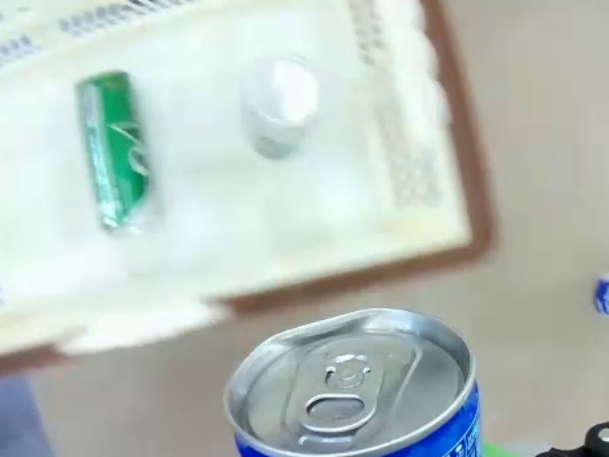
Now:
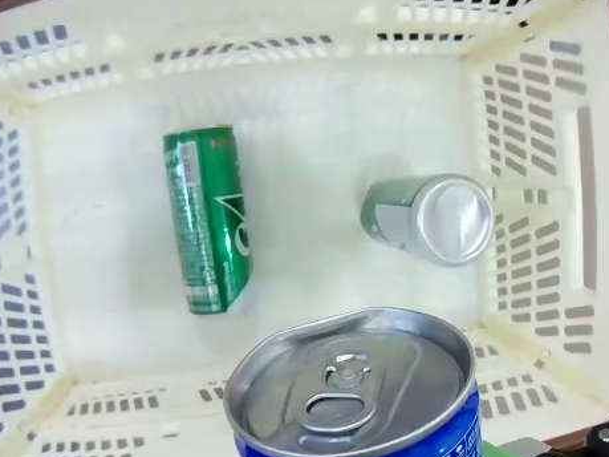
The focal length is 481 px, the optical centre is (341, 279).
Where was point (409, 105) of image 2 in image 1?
[283, 36]
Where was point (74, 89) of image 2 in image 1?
[10, 65]
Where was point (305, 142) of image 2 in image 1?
[195, 80]
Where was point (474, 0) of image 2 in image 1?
out of view
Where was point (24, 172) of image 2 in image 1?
out of view
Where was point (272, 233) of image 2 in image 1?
[172, 159]
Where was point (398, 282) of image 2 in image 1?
[290, 191]
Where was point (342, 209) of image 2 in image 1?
[231, 131]
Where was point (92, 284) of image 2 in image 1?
[30, 225]
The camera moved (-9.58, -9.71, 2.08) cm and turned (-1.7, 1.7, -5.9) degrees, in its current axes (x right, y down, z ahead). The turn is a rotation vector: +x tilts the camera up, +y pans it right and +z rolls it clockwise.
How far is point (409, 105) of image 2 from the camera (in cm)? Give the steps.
In image 1: (283, 36)
Lens distortion: too large to triangulate
Depth ~ 37.0 cm
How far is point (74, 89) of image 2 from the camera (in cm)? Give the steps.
In image 1: (10, 65)
Lens distortion: too large to triangulate
Depth ~ 31.0 cm
